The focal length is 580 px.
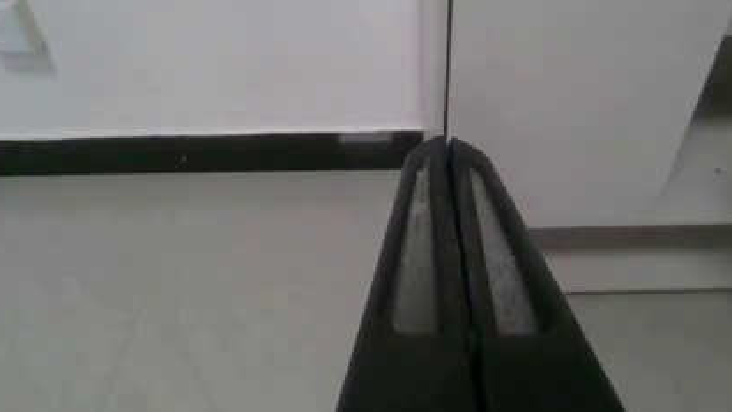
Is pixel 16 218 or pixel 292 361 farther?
pixel 16 218

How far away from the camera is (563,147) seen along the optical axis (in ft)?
2.068

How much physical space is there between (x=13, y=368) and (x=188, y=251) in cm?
26.3

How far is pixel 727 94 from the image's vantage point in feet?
2.757

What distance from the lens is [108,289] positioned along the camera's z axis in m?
0.857

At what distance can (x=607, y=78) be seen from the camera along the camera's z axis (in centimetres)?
56.8

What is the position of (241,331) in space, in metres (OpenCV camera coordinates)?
(-0.169, 0.169, 0.798)

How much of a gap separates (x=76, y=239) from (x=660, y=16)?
859 millimetres

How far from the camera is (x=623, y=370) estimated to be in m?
0.733

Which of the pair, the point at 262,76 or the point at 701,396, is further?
the point at 262,76

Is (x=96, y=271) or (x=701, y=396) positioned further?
(x=96, y=271)

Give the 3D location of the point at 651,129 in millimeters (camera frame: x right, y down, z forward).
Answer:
(314, -84, 613)

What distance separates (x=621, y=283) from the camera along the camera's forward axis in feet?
2.659

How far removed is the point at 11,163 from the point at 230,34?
463mm

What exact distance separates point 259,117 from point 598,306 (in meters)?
0.595

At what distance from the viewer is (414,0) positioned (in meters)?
0.802

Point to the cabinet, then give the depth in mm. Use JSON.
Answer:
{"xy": [598, 16], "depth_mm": 521}

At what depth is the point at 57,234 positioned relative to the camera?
0.929 m
